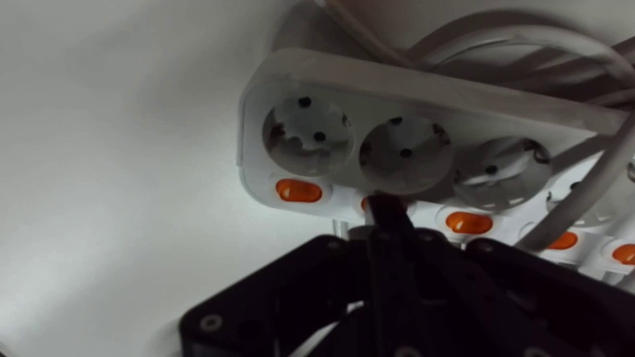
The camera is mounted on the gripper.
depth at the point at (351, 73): 5.6 inches
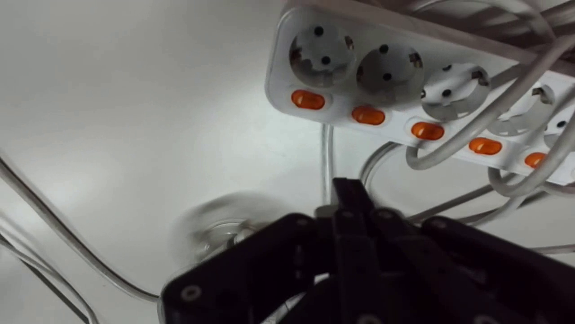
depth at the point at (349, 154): 11.4 inches
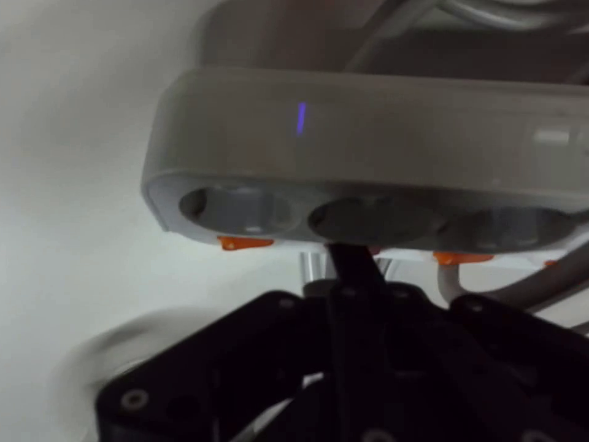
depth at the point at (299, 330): 4.7 inches
